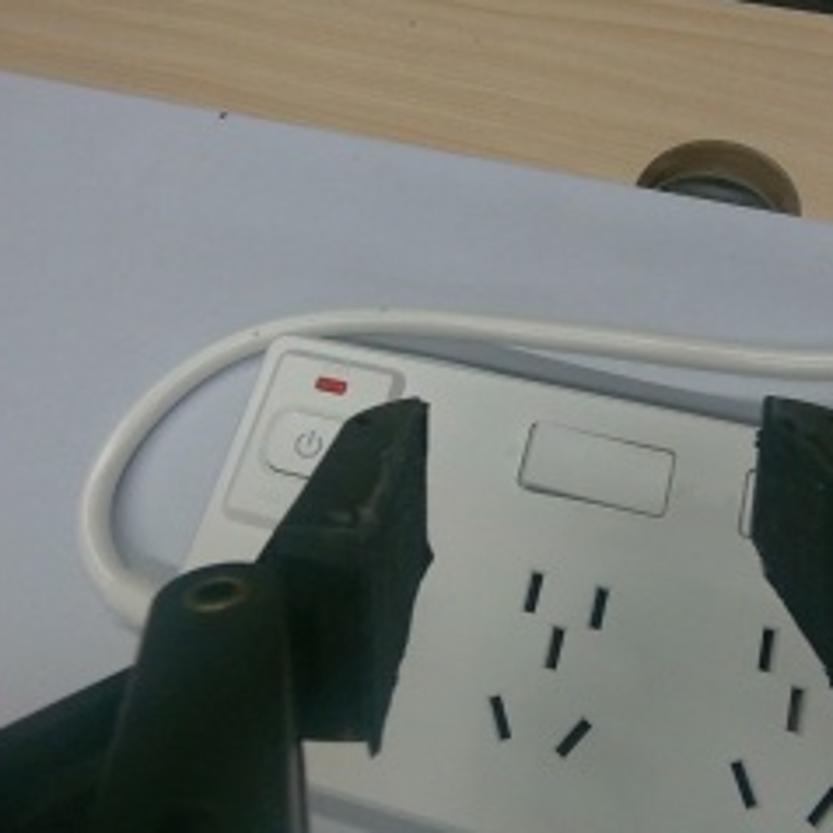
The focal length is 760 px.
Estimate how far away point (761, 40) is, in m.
0.25
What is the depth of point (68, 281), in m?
0.21
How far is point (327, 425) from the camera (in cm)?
15.7
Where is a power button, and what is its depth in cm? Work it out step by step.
Pixel: (299, 435)
Endpoints: (290, 471), (309, 414)
Size in pixels = sqrt((309 - 290)^2 + (471 - 414)^2) = 60 px
Real size ≈ 1.2 cm
Depth = focal length * real size / size in pixels = 760 * 1.2 / 60 = 15.2 cm
